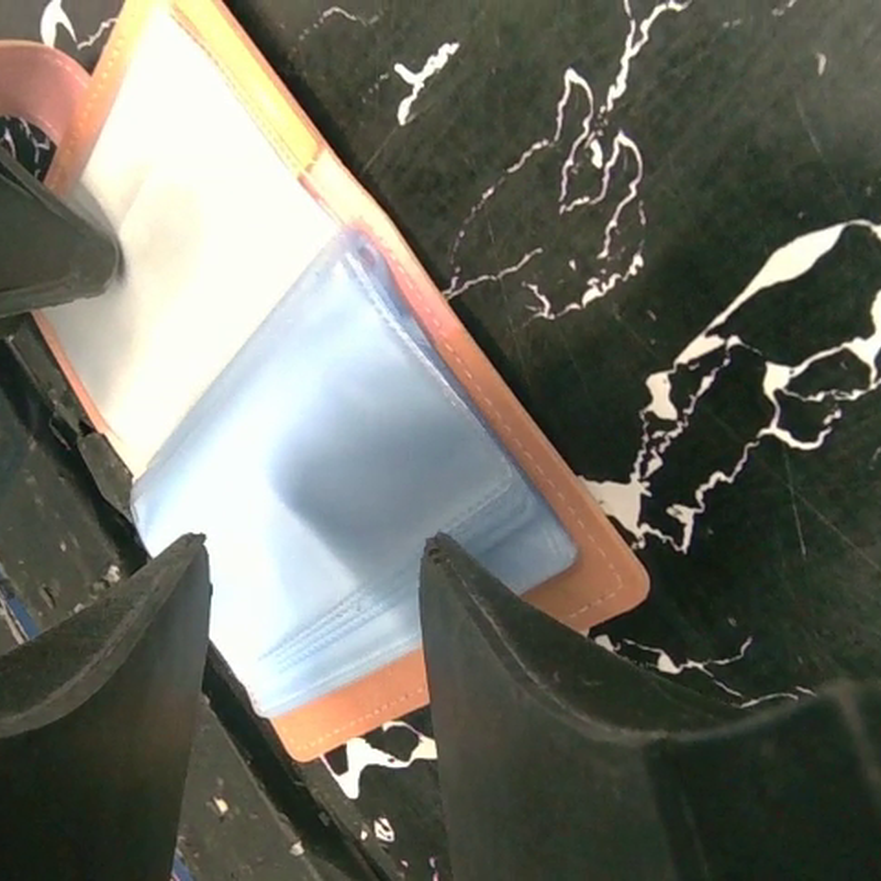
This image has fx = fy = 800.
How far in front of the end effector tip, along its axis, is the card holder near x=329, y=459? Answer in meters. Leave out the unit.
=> 0.022
